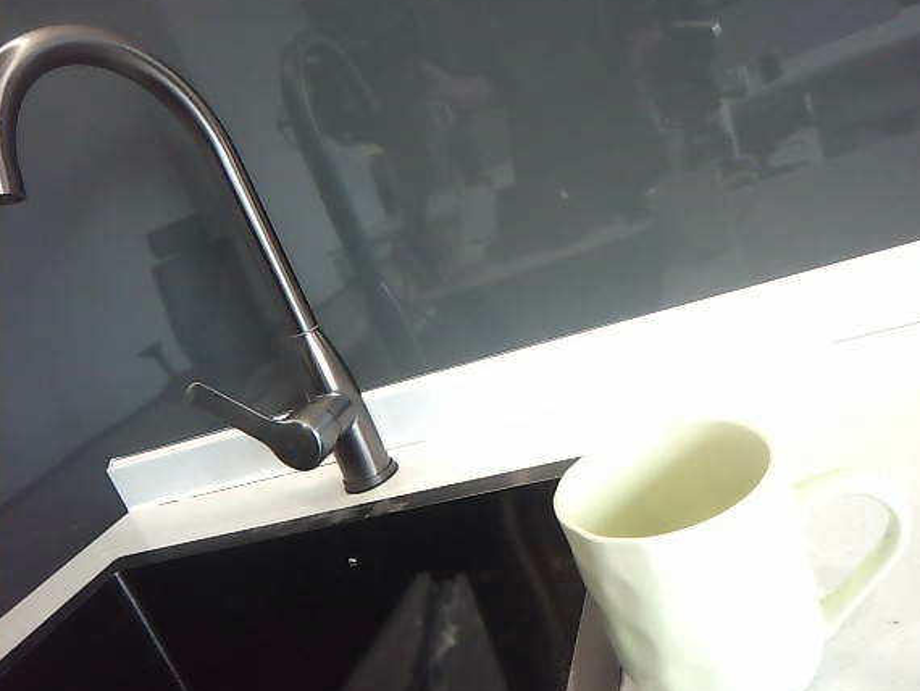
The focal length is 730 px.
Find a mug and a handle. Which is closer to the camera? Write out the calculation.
Mug: pixel (685, 535), depth ≈ 25.1 cm
Handle: pixel (856, 586), depth ≈ 28.2 cm
Depths: 25.1 < 28.2
Closer: mug
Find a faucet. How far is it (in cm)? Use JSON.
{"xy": [333, 420], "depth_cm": 58.2}
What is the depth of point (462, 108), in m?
0.589
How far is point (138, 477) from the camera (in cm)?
77.9
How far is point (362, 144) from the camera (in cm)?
61.6
